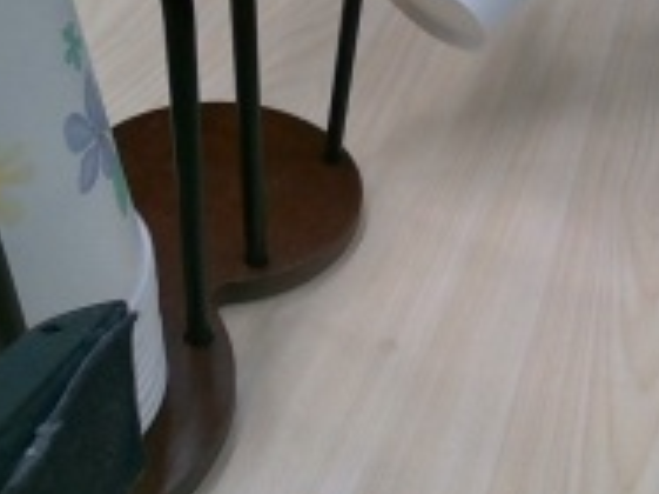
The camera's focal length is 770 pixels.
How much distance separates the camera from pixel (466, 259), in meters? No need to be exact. 0.28 m.
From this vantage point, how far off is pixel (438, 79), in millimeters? 372 mm.
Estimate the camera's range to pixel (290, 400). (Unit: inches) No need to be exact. 9 in.
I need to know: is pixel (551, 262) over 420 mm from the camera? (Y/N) N.
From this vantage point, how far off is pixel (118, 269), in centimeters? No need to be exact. 17 cm.
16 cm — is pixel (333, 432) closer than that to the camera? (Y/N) N.
